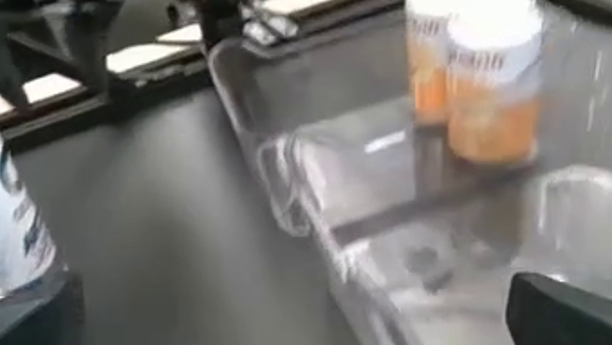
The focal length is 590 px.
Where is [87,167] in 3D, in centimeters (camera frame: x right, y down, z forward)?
(-23.1, -0.6, 59.7)

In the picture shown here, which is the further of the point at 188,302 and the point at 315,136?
the point at 315,136

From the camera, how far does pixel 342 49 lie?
718 millimetres

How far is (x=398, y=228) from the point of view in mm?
455

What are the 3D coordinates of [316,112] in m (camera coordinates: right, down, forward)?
(0.009, -0.061, 0.612)

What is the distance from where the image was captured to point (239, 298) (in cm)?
42.1

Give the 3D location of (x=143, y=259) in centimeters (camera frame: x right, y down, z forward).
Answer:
(-13.4, 7.1, 47.0)

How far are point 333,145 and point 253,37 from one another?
0.212m

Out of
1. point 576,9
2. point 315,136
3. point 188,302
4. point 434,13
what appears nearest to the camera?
point 188,302

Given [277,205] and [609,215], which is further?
[277,205]

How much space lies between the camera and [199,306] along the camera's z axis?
41.9 cm

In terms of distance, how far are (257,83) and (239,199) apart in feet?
0.704

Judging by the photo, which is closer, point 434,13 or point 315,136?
point 434,13

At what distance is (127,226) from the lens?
50.6 cm

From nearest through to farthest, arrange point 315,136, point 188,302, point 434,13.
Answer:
point 188,302 < point 434,13 < point 315,136

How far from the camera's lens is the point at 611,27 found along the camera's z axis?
25.66 inches

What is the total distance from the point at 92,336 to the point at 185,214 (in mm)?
138

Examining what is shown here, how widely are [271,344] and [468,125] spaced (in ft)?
0.749

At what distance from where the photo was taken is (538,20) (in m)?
0.430

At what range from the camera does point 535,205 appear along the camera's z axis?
1.496 feet

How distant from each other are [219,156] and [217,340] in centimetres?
22.4

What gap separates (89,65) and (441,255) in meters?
0.342

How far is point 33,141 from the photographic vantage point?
2.140ft
